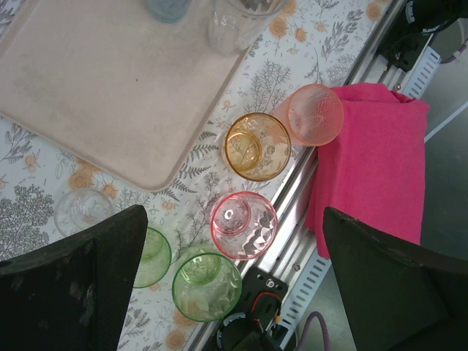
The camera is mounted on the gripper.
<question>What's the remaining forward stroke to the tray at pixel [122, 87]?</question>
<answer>Roughly 10.3 in.</answer>
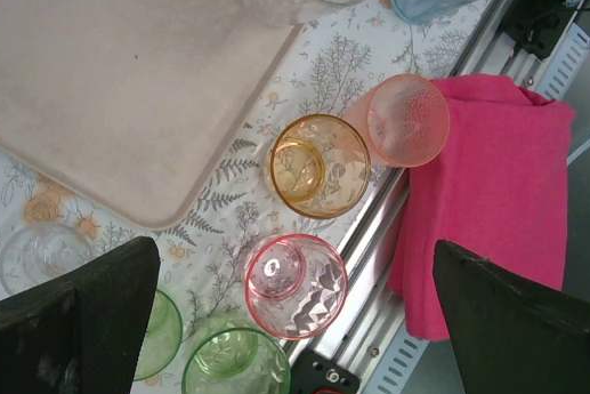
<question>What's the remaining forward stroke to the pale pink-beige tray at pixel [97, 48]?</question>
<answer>Roughly 10.4 in.</answer>
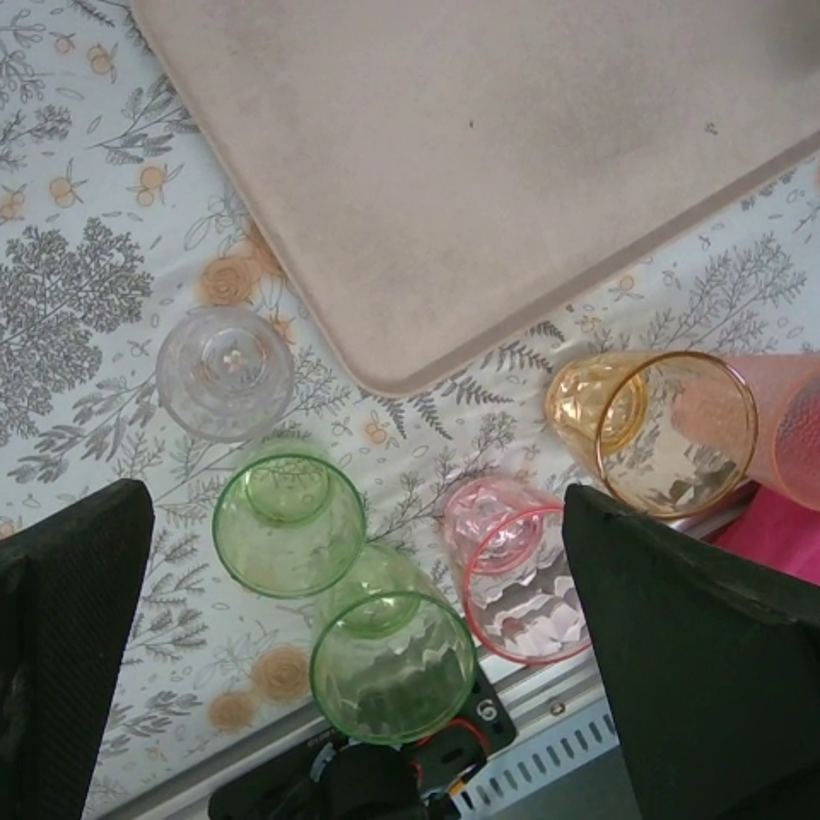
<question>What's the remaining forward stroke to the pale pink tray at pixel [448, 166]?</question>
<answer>Roughly 10.2 in.</answer>
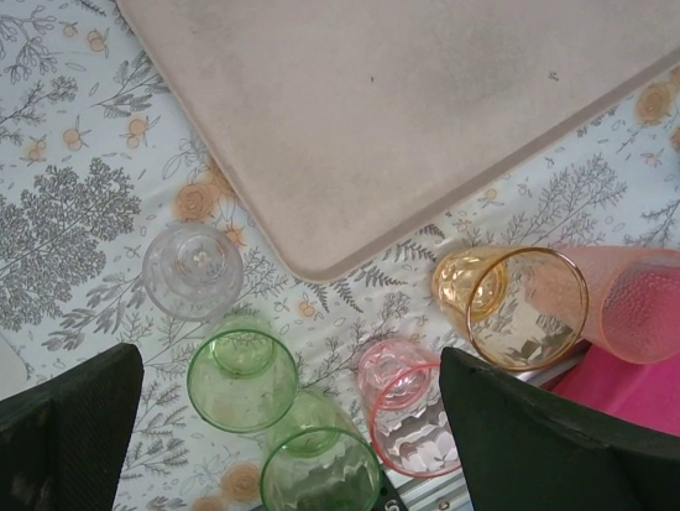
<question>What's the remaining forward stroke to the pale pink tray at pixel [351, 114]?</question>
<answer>Roughly 9.9 in.</answer>
